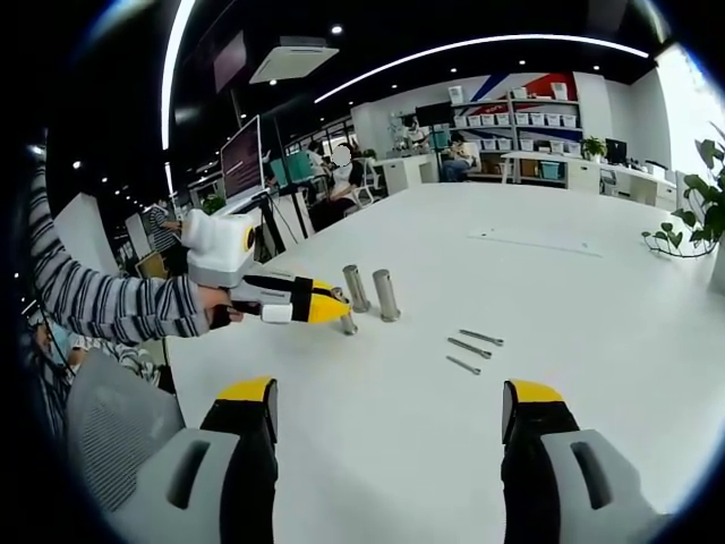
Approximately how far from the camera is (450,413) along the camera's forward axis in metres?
0.175

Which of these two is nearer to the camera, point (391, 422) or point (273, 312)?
point (391, 422)

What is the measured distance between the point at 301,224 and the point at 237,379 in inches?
71.25

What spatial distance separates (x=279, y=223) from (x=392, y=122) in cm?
470.3

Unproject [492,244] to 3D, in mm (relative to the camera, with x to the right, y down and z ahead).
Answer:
(222, -64, 424)

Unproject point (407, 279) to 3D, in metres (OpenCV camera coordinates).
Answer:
(0.048, 0.003, 0.378)

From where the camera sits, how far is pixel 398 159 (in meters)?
3.427

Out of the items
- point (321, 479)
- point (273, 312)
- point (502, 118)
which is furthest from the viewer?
point (502, 118)

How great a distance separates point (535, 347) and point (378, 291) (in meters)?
0.190

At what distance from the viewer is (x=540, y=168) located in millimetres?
3501

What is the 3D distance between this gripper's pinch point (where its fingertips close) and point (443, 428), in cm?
8.9

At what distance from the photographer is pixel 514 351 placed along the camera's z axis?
211 mm

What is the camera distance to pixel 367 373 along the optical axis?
23.4 cm

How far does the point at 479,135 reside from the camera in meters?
4.311

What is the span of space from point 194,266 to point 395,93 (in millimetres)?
6427

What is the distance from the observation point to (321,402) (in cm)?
21.0

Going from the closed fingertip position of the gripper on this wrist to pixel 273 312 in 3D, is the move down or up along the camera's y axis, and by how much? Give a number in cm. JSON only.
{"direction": "up", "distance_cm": 2.7}

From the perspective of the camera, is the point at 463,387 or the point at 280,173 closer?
the point at 463,387

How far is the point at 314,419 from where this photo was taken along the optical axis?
193mm

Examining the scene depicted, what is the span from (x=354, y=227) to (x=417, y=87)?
589.8cm

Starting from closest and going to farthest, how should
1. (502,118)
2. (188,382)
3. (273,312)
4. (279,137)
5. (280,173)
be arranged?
1. (273,312)
2. (188,382)
3. (279,137)
4. (280,173)
5. (502,118)

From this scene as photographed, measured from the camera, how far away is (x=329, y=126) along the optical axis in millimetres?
5474

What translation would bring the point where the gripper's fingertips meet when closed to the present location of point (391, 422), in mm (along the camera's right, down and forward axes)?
(8, 63, 55)

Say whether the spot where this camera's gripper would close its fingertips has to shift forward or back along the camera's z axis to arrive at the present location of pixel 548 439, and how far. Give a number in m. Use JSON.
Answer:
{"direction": "back", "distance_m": 0.056}

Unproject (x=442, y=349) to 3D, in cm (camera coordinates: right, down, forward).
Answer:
(6.9, 7.7, 24.1)

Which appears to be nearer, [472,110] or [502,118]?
[502,118]

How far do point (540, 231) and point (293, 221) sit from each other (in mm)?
2035
